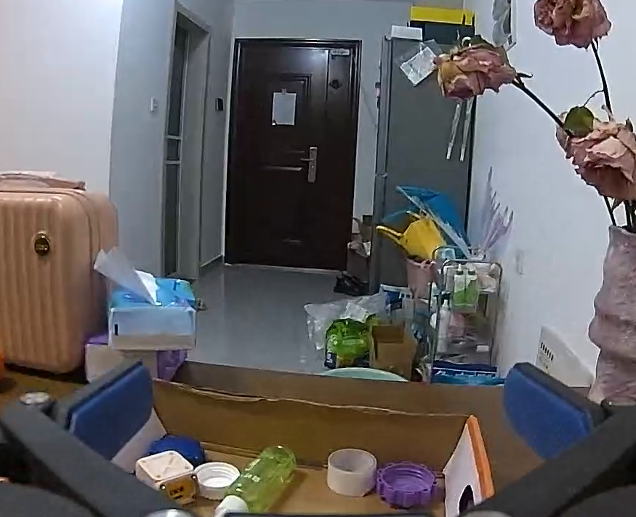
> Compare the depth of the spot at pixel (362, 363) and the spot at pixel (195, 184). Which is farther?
The spot at pixel (195, 184)
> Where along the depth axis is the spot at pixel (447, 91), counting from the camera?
About 1.5 feet
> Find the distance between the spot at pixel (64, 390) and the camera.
About 2.0 feet
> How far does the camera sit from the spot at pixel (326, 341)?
About 8.7 feet
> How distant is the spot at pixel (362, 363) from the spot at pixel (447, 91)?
About 7.3 feet
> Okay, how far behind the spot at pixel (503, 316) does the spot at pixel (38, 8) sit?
About 1.9 feet
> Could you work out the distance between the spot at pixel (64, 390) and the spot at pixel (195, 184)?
About 12.2 feet
